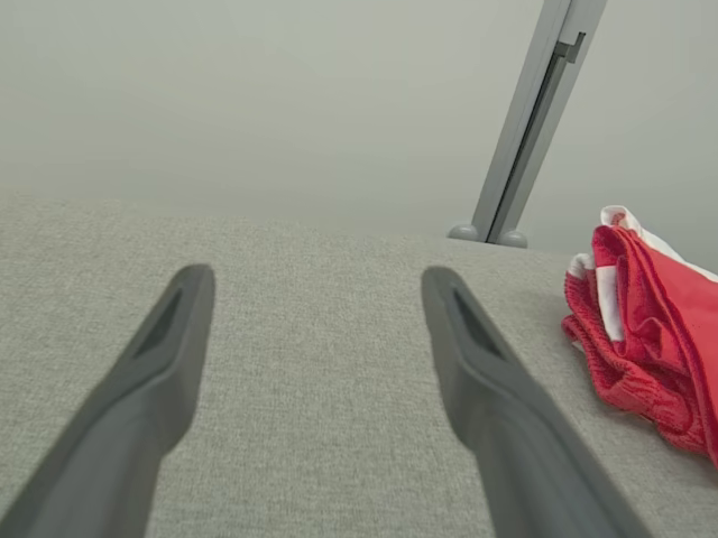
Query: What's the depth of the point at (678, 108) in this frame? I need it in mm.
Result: 683 millimeters
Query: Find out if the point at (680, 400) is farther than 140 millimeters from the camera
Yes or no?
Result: Yes
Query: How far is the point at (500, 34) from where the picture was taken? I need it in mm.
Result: 625 millimeters
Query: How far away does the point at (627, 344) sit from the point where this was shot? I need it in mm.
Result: 281 millimeters
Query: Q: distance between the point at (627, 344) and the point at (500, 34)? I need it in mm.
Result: 464 millimeters
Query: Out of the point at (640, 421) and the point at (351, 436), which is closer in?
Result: The point at (351, 436)
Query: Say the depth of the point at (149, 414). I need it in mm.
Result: 75 millimeters
